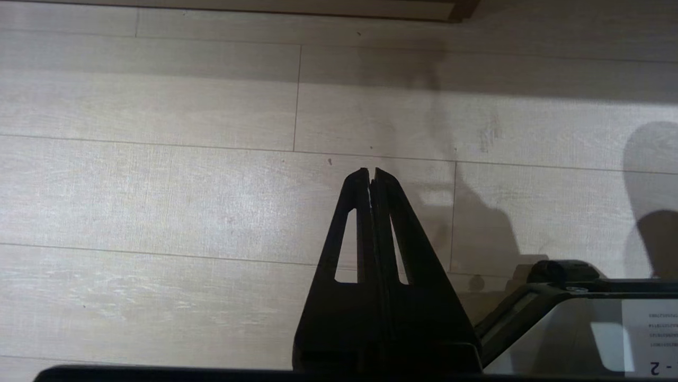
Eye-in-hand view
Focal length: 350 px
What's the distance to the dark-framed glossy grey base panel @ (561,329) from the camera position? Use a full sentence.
The dark-framed glossy grey base panel @ (561,329) sits about 13.8 inches away.
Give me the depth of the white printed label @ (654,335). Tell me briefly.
That's 13.7 inches.
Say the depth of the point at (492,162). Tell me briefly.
It's about 23.8 inches away.
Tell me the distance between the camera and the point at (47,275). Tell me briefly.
That's 23.9 inches.
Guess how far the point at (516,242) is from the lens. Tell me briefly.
It's about 23.5 inches away.
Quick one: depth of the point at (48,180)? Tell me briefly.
Around 24.2 inches.
